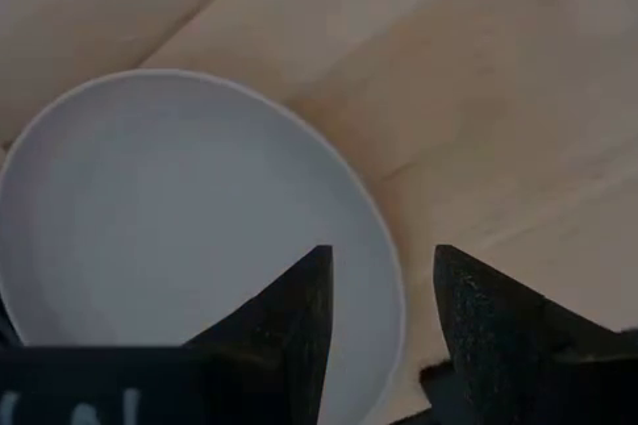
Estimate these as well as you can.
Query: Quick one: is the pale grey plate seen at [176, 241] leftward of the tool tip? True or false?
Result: True.
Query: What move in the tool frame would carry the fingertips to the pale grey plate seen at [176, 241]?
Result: Left by 9.4 cm / down by 3.7 cm / forward by 8.8 cm.
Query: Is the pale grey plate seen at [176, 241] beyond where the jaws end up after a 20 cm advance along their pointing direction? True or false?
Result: False.
